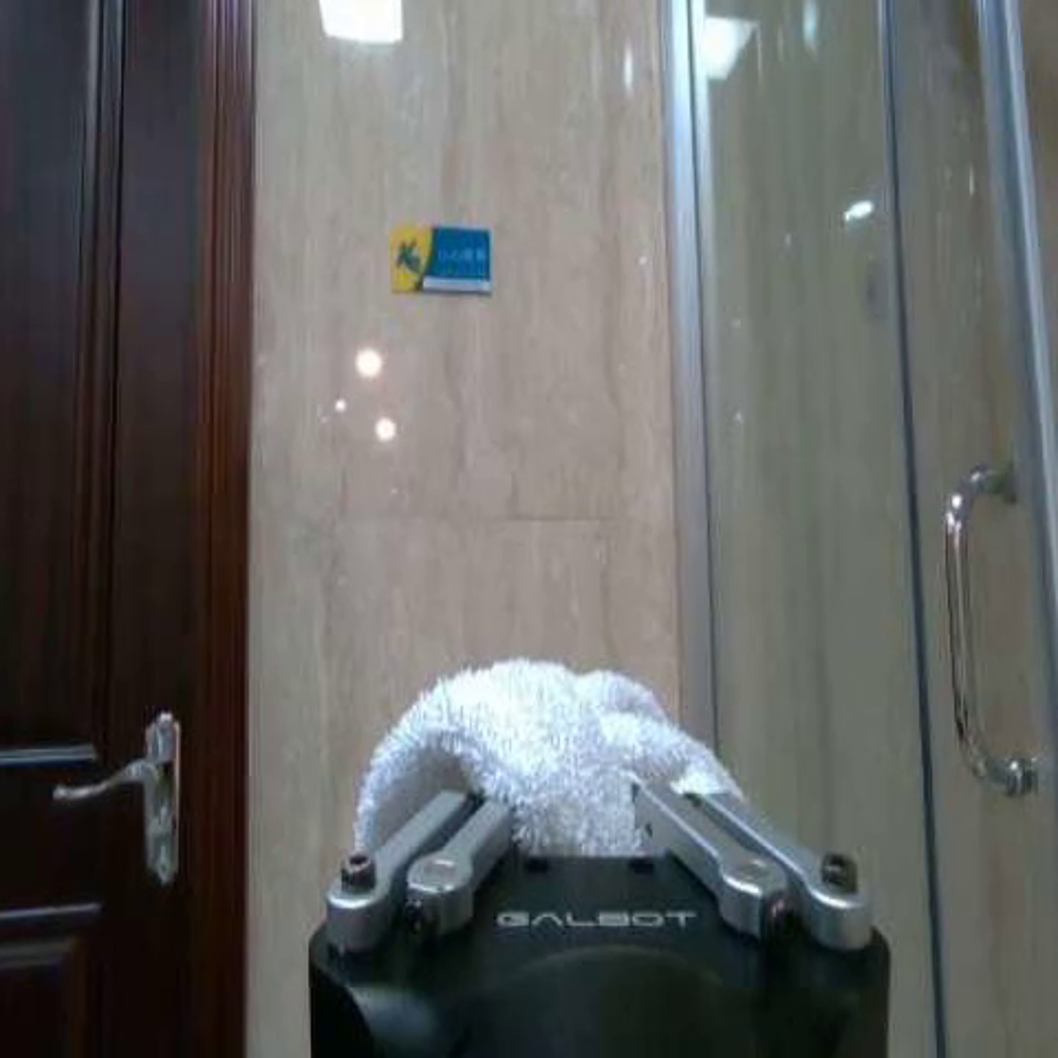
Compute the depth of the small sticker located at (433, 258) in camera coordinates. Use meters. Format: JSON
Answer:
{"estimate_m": 0.879}
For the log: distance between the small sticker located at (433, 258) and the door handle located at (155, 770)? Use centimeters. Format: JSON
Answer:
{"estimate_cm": 57.2}
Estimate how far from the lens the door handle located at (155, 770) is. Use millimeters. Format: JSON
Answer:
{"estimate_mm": 852}
